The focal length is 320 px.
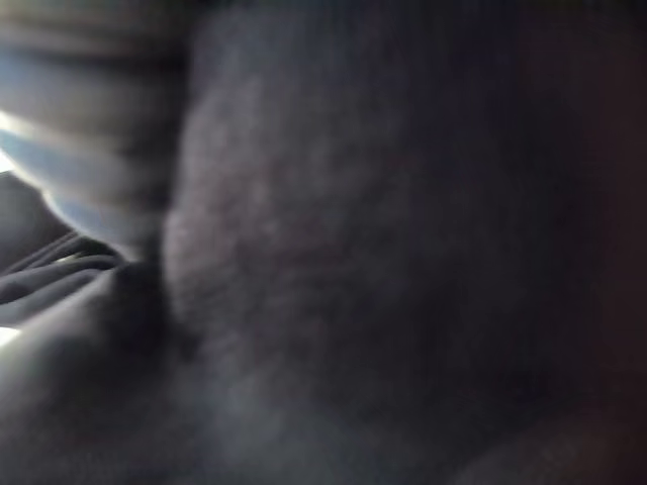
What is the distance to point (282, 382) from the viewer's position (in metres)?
0.079

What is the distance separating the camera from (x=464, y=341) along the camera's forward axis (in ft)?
0.263

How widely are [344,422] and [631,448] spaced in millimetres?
58

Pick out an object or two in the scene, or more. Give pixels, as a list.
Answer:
- black garment (383, 252)

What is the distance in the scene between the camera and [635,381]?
0.073 m

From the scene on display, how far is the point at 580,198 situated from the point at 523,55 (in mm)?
36

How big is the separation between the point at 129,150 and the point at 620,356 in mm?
130

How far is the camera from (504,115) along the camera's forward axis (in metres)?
0.076

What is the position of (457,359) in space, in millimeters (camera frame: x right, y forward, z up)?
(37, 79, -26)

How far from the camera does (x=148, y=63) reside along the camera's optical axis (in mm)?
74

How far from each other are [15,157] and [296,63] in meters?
0.078

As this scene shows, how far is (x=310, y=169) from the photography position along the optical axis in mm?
80

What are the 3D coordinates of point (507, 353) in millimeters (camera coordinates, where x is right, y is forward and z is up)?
(50, 79, -24)

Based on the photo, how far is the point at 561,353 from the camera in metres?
0.078

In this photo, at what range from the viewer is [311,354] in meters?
0.080
